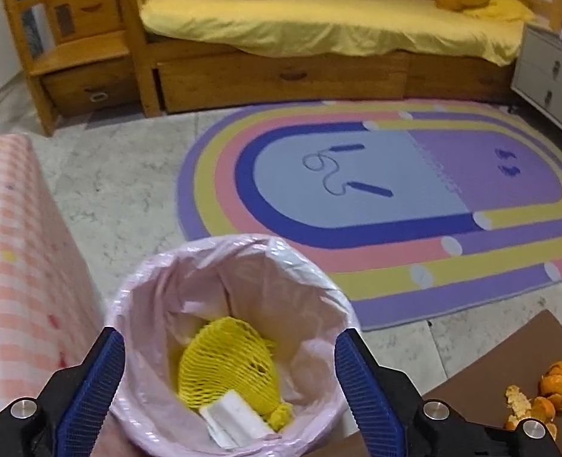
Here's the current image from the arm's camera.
Q1. Let me know whether point 76,338 is farther from the camera than 10 centimetres. Answer in JSON.
A1. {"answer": true}

Q2. How far off is point 171,41 from whoever took this picture (cm)? Answer in JSON.
A2. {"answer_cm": 109.6}

Q3. Find a pink-lined bin. Give the pixel, then the depth in cm. Answer in JSON.
A3. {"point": [129, 314], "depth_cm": 37.6}

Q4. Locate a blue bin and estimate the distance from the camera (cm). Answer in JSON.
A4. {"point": null, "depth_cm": null}

